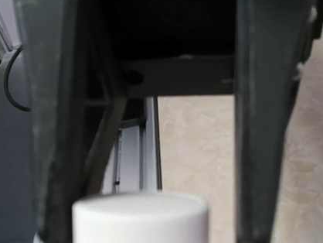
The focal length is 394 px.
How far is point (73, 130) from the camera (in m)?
0.080
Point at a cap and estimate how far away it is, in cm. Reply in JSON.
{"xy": [141, 229], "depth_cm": 6.3}
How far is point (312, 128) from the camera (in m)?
0.393
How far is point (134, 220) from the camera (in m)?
0.064
